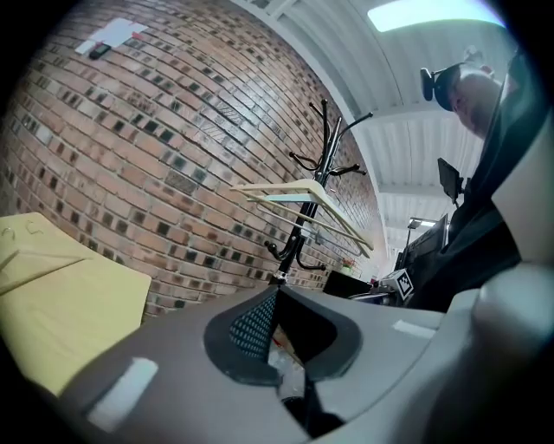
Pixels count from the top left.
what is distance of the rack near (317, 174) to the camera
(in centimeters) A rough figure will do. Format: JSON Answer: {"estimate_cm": 43}
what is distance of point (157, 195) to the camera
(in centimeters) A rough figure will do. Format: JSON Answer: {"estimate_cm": 36}
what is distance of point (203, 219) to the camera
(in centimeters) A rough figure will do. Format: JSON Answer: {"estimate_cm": 48}
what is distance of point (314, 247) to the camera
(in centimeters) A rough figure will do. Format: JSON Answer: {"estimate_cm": 96}
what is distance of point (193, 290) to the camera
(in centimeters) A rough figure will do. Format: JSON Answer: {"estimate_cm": 48}
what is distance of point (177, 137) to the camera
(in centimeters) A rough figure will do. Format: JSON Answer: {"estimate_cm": 37}
